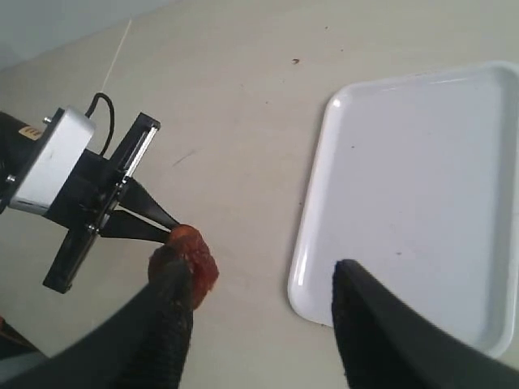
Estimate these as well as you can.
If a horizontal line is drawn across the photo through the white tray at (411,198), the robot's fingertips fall below it.
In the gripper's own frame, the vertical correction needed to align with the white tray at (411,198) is 7.6cm down.
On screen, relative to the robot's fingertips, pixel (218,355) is lower.
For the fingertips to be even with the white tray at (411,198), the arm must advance 24.7cm.
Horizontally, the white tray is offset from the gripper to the right.
